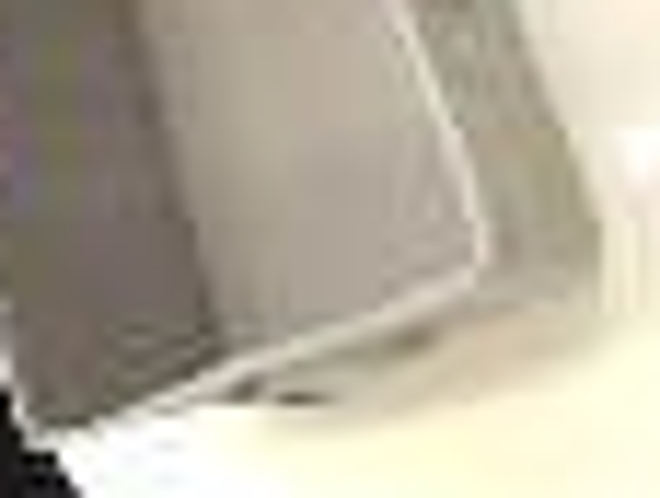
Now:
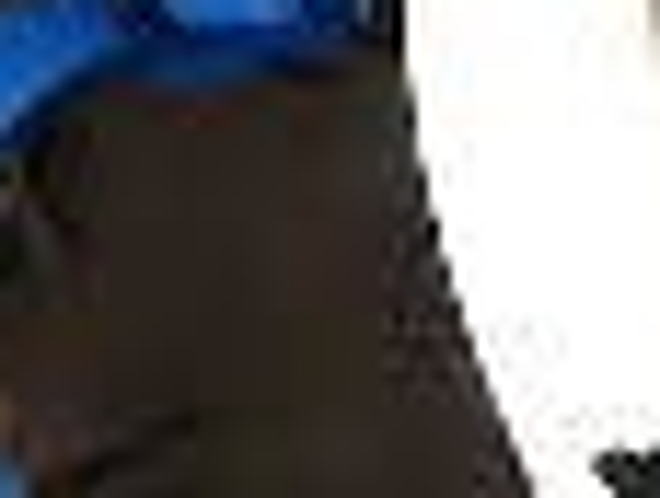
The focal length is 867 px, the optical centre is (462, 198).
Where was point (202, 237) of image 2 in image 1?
out of view
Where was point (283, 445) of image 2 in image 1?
out of view
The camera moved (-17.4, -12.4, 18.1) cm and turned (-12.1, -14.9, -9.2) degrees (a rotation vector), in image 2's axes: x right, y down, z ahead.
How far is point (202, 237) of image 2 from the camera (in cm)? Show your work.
Match in image 1: out of view, so can't triangulate
Depth by eye ≈ 187.5 cm
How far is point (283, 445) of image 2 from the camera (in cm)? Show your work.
Match in image 1: out of view, so can't triangulate
Depth by eye ≈ 174.0 cm
